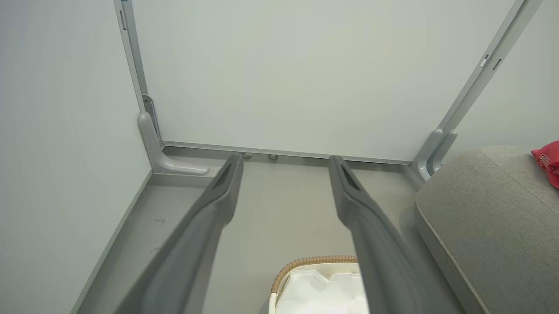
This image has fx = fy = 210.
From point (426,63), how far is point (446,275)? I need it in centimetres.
Straight line: 57.3 centimetres.
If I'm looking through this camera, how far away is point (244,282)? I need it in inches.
I'd say 18.9 inches.
